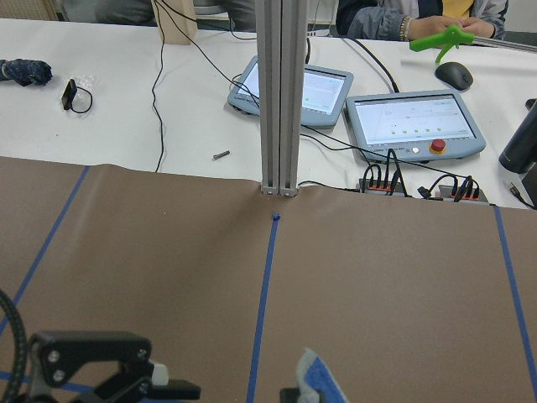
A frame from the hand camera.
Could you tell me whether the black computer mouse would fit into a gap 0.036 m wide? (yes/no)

no

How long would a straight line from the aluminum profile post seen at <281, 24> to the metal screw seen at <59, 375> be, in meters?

I get 0.425 m.

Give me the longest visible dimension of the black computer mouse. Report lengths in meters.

Roughly 0.102 m at its longest.

